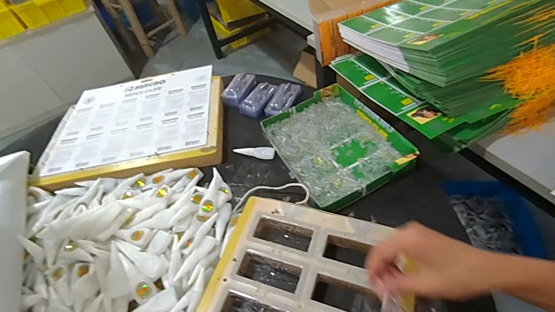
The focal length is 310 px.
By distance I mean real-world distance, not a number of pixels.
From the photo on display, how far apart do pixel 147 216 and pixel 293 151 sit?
0.299 meters

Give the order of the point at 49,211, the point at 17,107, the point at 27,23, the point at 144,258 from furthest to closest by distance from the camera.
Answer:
the point at 17,107 → the point at 27,23 → the point at 49,211 → the point at 144,258

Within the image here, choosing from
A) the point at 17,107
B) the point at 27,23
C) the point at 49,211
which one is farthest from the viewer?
the point at 17,107

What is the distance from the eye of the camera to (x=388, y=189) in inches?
21.25

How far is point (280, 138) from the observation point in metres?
0.651

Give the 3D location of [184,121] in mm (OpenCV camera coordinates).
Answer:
(-213, -78, 697)

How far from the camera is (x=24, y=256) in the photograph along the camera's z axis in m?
0.528

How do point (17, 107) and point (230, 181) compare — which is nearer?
point (230, 181)

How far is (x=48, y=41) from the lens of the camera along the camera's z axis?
199.4 centimetres

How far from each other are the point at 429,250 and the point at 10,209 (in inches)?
26.65

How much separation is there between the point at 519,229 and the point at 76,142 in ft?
4.853

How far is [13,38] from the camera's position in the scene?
1.900 m

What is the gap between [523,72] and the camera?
52.1 centimetres

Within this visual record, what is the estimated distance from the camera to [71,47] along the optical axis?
6.818 ft

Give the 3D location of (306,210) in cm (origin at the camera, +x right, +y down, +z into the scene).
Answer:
(4.9, 9.0, 50.3)

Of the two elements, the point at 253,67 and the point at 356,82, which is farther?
the point at 253,67

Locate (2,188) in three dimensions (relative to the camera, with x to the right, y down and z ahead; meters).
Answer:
(-0.505, 0.060, 0.561)

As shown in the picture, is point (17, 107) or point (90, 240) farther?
point (17, 107)

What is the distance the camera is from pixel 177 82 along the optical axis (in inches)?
31.97

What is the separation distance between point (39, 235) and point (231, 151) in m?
0.378

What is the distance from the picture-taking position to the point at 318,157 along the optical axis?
24.05 inches

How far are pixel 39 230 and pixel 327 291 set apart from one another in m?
0.525

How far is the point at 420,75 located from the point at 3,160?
82.5 cm
